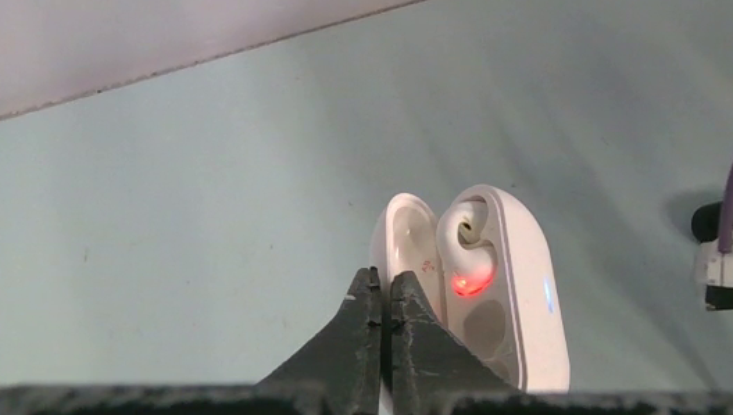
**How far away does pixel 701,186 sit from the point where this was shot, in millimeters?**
522 millimeters.

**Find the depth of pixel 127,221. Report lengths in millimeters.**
517 millimeters.

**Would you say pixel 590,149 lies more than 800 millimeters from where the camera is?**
Nope.

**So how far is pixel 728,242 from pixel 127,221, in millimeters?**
451 millimeters.

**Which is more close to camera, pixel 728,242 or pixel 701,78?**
Pixel 728,242.

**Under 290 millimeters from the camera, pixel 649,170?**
Nope.

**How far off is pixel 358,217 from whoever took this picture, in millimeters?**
513 millimeters.

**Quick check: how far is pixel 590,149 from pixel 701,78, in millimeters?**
159 millimeters.

